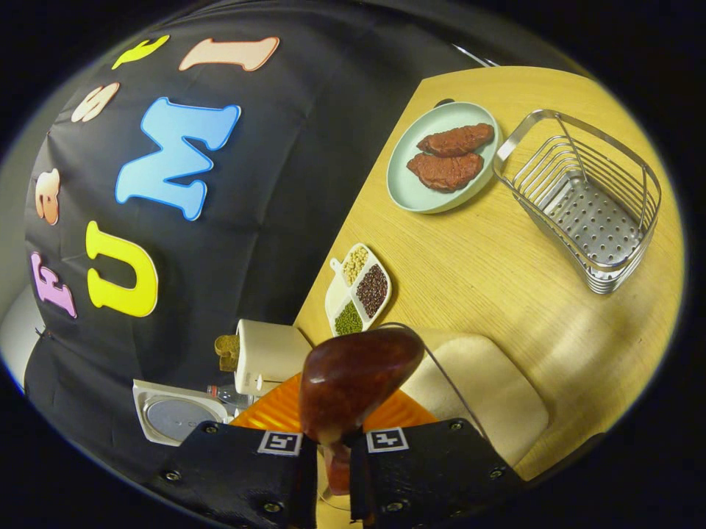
Can you tell how far the wooden spoon @ x=355, y=382 is from the camera? (Unit: metres) Answer in a sentence.
The range from the camera to the wooden spoon @ x=355, y=382 is 0.058 metres.

Relative to the camera, is pixel x=385, y=168 nearer than the meat plate @ x=435, y=158?
no

Between the bean dish @ x=364, y=290 and pixel x=173, y=386, which is at greater depth? Answer in a sentence.
As for the bean dish @ x=364, y=290 and pixel x=173, y=386, the farther away is pixel x=173, y=386.

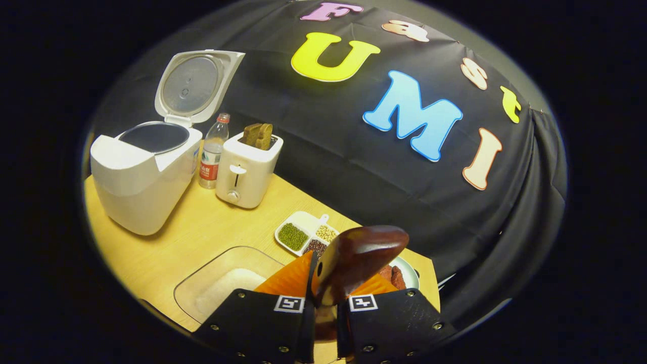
Can you tell how far pixel x=322, y=90 is from the camera? (Unit: metres) Answer in a sentence.
The range from the camera to pixel x=322, y=90 is 0.526 metres.

Relative to the camera, is pixel x=269, y=287 nearer than the plastic bottle @ x=212, y=149?
yes

Between the dark wooden spoon @ x=356, y=255 and the white toaster @ x=247, y=169, which is at greater depth? Answer in a sentence.
As for the dark wooden spoon @ x=356, y=255 and the white toaster @ x=247, y=169, the farther away is the white toaster.

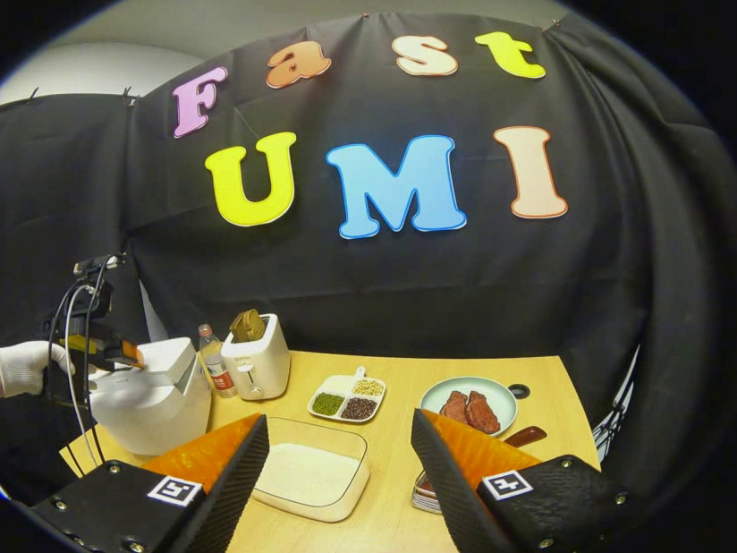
Can you tell how far the rice tray @ x=309, y=475 is from the camera? (Unit: metres) Answer in a sentence.
The range from the camera to the rice tray @ x=309, y=475 is 0.363 metres.

Relative to the camera, is pixel x=384, y=405 nearer than pixel x=271, y=286?
yes

Between pixel x=391, y=337 and pixel x=318, y=449, which is at greater depth? Answer in a sentence.
As for pixel x=391, y=337 and pixel x=318, y=449, the farther away is pixel x=391, y=337.

